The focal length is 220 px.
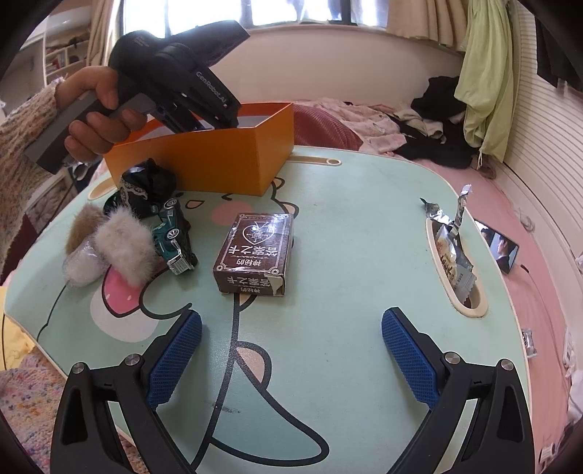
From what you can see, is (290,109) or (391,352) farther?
(290,109)

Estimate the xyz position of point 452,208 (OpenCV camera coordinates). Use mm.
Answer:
(172, -42, 193)

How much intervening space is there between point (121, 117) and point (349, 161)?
25.5 cm

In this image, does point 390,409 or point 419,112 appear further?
point 419,112

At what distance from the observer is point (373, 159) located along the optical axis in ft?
0.884

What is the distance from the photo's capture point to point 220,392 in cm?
9.0

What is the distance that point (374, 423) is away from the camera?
0.076 meters

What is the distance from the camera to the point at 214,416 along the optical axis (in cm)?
8.0

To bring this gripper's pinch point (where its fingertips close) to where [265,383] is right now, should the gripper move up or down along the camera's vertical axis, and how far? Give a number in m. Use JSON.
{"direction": "down", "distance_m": 0.029}

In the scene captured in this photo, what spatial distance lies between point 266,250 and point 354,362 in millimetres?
79

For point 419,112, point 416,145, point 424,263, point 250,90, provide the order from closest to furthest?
point 424,263, point 416,145, point 419,112, point 250,90

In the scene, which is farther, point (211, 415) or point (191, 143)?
point (191, 143)

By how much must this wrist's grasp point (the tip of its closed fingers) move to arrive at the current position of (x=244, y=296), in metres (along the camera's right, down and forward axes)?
(-0.029, -0.007, 0.002)

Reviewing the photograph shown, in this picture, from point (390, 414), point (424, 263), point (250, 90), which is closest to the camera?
point (390, 414)

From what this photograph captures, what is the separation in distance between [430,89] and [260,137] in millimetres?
1246

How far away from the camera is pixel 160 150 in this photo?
0.614 feet

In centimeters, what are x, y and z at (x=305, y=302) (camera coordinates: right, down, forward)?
(0.8, 3.2, 12.7)

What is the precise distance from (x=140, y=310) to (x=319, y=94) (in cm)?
143.8

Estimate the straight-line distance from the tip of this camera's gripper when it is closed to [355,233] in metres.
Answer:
0.078

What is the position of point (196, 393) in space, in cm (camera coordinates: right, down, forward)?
(-4.8, 7.3, 8.8)

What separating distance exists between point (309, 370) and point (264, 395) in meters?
0.026

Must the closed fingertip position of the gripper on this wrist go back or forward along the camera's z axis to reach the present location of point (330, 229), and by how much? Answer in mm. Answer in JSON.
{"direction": "forward", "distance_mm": 42}

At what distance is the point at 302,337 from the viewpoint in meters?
0.112

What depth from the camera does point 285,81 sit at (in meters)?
1.116

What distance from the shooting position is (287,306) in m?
0.126

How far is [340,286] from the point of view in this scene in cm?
13.4

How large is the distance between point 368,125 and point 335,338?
0.901 metres
